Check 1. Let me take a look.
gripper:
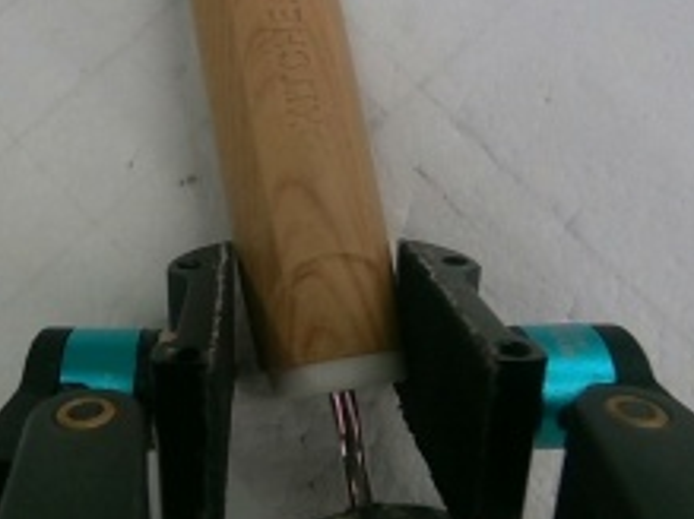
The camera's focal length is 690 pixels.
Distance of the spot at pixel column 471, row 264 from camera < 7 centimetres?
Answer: no
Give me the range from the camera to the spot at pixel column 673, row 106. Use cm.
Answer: 12.8
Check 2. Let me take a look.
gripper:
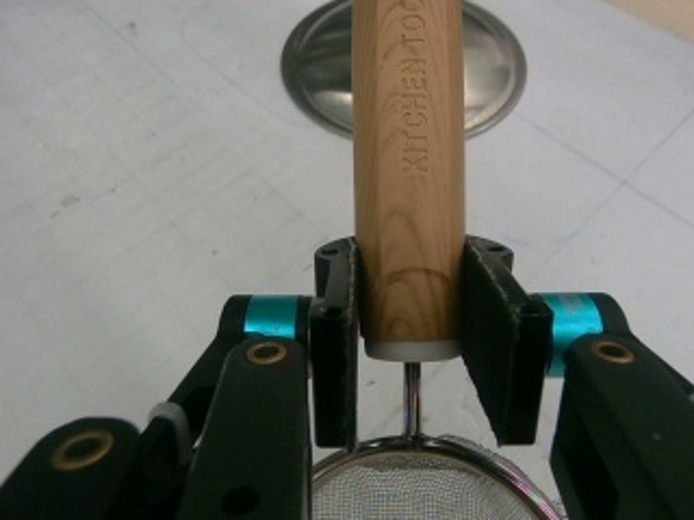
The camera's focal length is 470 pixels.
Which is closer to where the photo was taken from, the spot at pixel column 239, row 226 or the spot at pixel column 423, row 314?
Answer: spot at pixel column 423, row 314
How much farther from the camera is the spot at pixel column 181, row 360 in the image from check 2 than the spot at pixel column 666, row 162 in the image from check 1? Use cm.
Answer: 6.9
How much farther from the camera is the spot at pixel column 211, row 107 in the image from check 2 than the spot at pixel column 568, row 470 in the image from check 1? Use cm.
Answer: 20.0
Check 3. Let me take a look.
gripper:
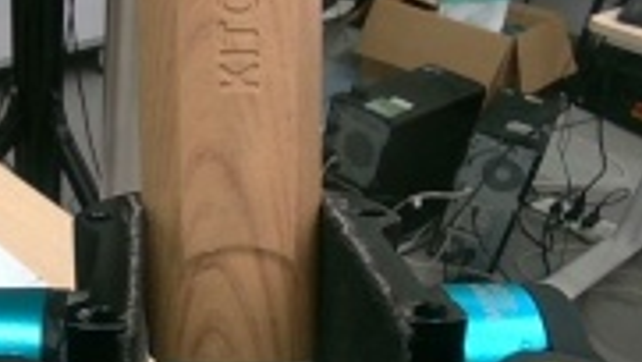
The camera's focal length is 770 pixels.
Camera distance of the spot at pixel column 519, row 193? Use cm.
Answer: 177.4
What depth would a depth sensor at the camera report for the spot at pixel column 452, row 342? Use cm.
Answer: 7.5
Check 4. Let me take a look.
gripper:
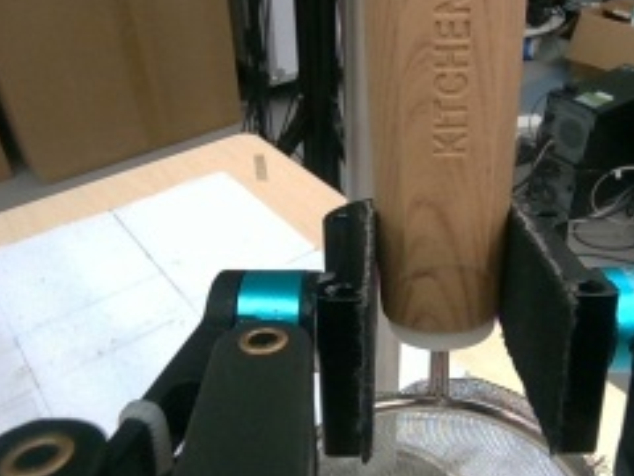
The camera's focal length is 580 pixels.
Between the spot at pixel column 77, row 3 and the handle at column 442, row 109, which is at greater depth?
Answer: spot at pixel column 77, row 3
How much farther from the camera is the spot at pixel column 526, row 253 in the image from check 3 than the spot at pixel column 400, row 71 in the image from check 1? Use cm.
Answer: 186.9
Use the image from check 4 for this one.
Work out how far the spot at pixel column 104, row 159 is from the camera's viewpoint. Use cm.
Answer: 202.7
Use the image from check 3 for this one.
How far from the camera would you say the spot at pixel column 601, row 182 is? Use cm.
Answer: 239.1
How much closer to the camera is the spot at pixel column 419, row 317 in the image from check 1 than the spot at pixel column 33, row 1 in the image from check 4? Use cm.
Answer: 160.4
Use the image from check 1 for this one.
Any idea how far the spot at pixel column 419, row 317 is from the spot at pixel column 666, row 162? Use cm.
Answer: 6.5
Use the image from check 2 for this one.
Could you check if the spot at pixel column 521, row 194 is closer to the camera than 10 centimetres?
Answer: no
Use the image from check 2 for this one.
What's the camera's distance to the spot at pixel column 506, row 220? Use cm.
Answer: 22.5
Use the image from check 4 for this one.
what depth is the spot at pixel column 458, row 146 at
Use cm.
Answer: 8.9
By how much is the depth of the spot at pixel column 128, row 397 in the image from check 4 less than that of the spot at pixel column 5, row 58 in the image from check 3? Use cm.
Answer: 168.5
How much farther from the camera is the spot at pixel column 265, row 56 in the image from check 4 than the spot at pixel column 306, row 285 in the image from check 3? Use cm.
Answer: 200.7
